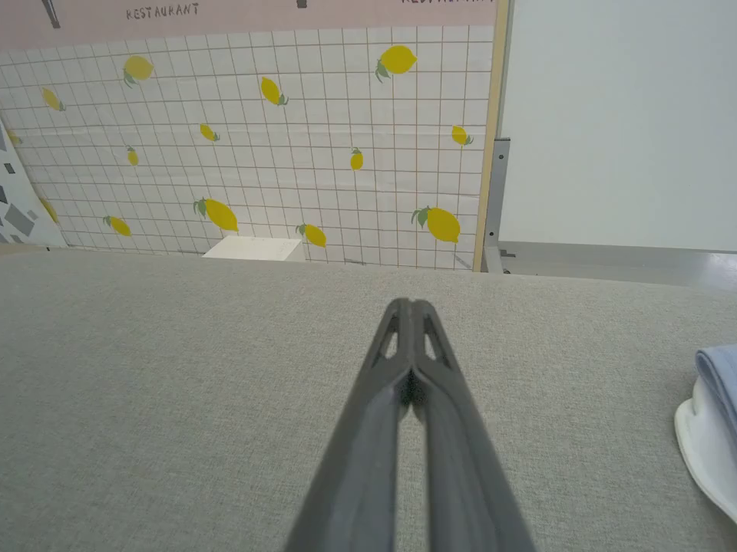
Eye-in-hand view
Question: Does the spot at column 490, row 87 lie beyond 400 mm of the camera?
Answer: yes

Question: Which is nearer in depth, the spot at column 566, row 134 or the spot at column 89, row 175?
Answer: spot at column 566, row 134

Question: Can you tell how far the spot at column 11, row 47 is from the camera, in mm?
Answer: 914

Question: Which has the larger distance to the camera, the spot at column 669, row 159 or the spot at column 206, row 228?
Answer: spot at column 206, row 228

